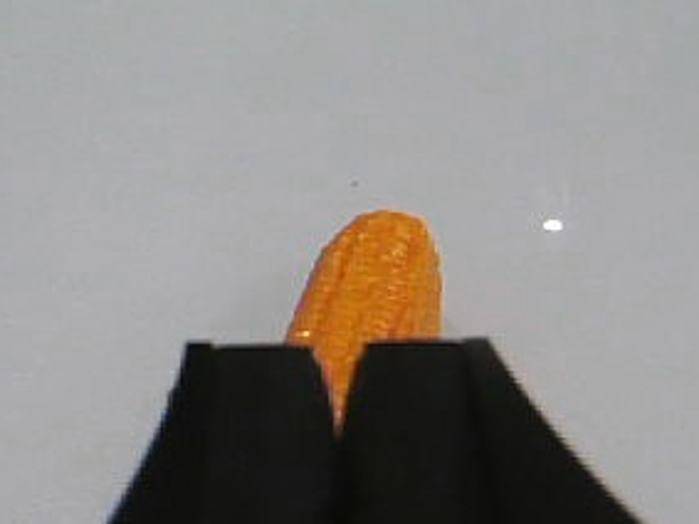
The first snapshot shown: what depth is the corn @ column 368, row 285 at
33.6 cm

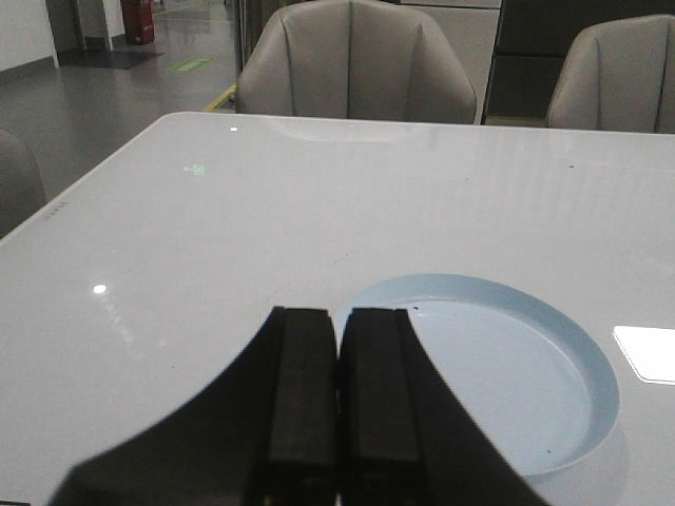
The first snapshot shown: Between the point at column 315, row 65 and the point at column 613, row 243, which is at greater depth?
the point at column 315, row 65

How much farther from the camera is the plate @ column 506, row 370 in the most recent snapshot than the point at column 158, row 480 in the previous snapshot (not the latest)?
25.5 cm

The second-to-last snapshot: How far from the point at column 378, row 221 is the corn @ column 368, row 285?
4.0 cm

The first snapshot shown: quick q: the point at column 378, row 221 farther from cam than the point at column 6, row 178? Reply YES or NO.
NO

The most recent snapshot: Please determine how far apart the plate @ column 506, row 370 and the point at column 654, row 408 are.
8.9 cm

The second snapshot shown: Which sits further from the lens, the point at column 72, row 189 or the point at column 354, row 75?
the point at column 354, row 75

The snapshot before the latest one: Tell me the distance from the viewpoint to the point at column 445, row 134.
48.2 cm

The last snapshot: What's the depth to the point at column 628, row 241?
52.2 cm

